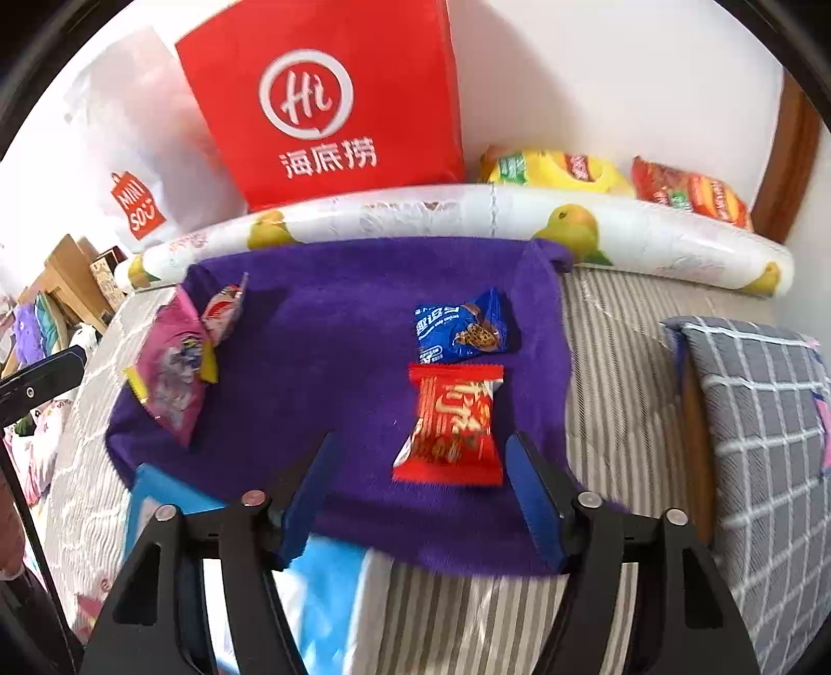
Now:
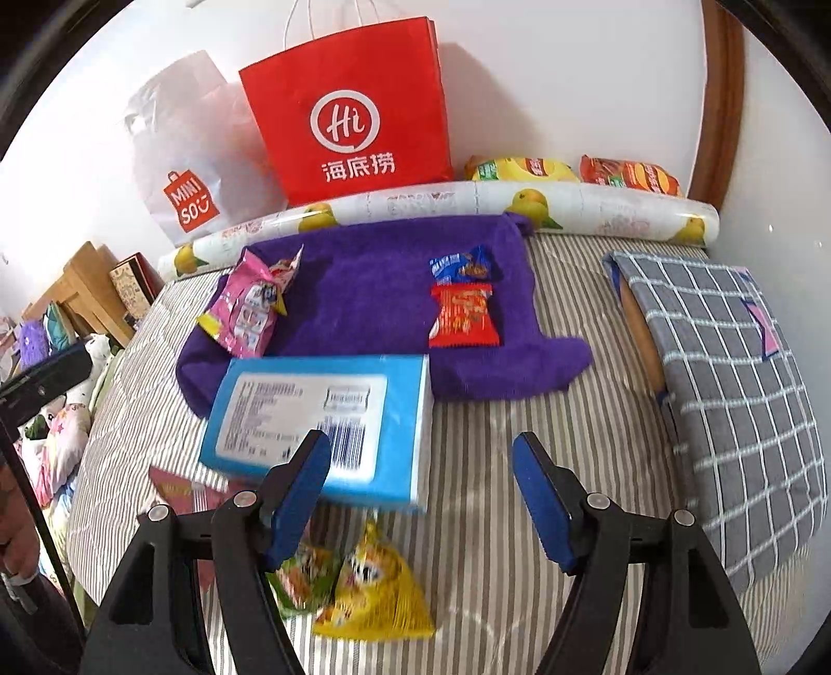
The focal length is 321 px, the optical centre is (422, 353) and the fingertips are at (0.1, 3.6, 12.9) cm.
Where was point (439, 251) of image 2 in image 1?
[433, 290]
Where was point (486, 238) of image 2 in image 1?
[504, 276]
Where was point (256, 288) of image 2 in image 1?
[174, 350]
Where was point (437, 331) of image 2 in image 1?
[407, 454]
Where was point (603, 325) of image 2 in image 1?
[654, 435]
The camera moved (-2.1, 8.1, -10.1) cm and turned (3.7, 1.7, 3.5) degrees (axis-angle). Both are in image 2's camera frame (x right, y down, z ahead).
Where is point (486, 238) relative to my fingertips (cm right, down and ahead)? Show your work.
Same point in image 1: (504, 276)
Lens distortion: too large to triangulate
Depth by eye ≈ 32.5 cm
Right of the camera ≈ 7.0 cm
Down from the camera ≈ -12.4 cm
Offset = (right, down, depth) - fingertips = (7.0, -12.4, 32.5) - (0.1, 3.6, 12.9) = (6.9, -16.0, 19.6) cm
Between the fingers? no
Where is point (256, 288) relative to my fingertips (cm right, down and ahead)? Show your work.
Same point in image 1: (174, 350)
Lens distortion: too large to triangulate
Depth by eye ≈ 26.6 cm
Right of the camera ≈ -15.5 cm
Down from the camera ≈ -6.0 cm
Offset = (right, down, depth) - fingertips = (-15.5, -6.0, 26.6) - (0.1, 3.6, 12.9) = (-15.6, -9.6, 13.7) cm
Between the fingers? no
